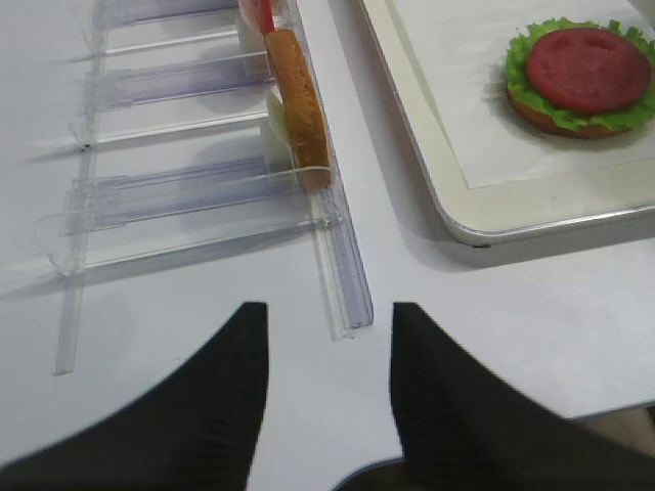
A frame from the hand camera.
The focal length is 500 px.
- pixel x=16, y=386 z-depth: 29.3cm
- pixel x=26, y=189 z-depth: 36.7cm
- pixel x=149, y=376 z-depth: 29.1cm
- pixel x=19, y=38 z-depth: 45.1cm
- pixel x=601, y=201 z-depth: 32.3cm
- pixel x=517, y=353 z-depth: 28.6cm
